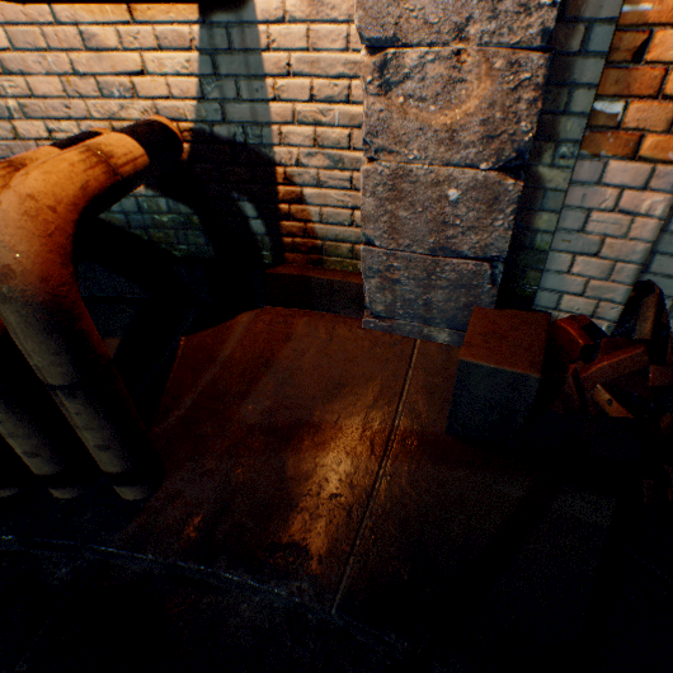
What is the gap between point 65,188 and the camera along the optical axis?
4.54 ft

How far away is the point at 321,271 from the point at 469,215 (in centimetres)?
90

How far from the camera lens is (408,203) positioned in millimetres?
1786

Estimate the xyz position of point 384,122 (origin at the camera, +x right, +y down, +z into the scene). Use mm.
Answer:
(197, -842, 1647)

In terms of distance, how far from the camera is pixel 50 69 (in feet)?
6.78

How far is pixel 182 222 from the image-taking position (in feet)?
7.95

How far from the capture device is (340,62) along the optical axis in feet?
5.77

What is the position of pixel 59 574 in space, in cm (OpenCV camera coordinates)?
(-115, 100, 173)

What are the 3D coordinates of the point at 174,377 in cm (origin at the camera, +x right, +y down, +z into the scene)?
(-89, 24, 233)

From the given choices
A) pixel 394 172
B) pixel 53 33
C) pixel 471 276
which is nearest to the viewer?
pixel 394 172

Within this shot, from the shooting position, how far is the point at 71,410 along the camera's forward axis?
5.01ft

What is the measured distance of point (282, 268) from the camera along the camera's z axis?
237cm

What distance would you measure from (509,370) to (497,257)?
531mm

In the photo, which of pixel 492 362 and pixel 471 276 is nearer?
pixel 492 362

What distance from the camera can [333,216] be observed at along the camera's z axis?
216cm

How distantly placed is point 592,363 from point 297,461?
4.81 feet

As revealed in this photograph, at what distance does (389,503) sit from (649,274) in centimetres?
153

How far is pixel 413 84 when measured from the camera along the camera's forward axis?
60.5 inches

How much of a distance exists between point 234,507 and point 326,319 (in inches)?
43.1

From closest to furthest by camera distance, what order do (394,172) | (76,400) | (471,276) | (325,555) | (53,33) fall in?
1. (76,400)
2. (325,555)
3. (394,172)
4. (471,276)
5. (53,33)

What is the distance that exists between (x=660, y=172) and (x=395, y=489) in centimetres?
160
